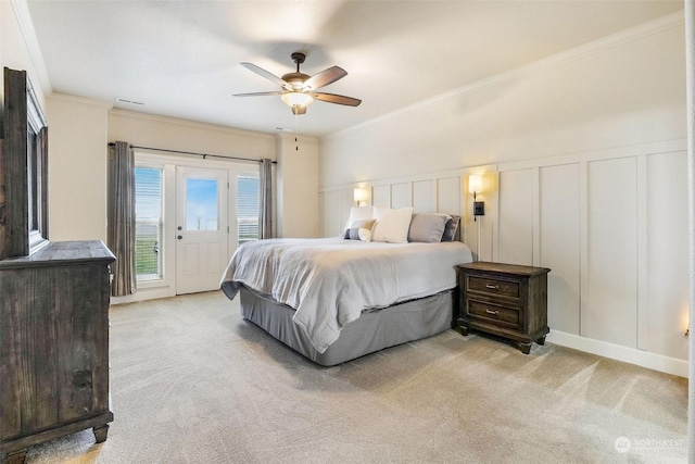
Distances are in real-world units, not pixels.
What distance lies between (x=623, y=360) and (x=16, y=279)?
164 inches

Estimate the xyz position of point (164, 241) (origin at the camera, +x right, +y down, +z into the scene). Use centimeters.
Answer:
(-287, 15, 517)

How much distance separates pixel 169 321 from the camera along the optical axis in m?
3.92

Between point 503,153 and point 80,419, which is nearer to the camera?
point 80,419

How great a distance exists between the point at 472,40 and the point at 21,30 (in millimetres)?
3630

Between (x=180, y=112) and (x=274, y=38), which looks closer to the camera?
(x=274, y=38)

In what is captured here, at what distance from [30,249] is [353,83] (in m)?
3.22

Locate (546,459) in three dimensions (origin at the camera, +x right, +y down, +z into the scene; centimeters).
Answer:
(99, 112, 163)

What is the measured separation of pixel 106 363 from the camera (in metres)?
1.79

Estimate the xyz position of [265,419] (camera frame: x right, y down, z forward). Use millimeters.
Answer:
(-487, 1116, 1960)

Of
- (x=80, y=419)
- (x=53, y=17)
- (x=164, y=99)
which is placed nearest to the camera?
(x=80, y=419)

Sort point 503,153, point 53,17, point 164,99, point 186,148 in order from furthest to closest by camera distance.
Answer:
point 186,148
point 164,99
point 503,153
point 53,17

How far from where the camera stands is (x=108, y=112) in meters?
4.62

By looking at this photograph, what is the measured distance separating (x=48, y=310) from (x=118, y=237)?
348 centimetres

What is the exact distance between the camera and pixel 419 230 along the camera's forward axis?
3.88 metres

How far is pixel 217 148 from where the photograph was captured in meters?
5.64

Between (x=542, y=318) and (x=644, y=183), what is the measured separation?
4.65ft

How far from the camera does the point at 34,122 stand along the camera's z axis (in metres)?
2.37

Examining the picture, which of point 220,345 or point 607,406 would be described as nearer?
point 607,406

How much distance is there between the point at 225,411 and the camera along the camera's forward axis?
80.8 inches

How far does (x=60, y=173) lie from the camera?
417 centimetres

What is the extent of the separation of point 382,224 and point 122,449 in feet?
10.2

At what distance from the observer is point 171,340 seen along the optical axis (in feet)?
10.7
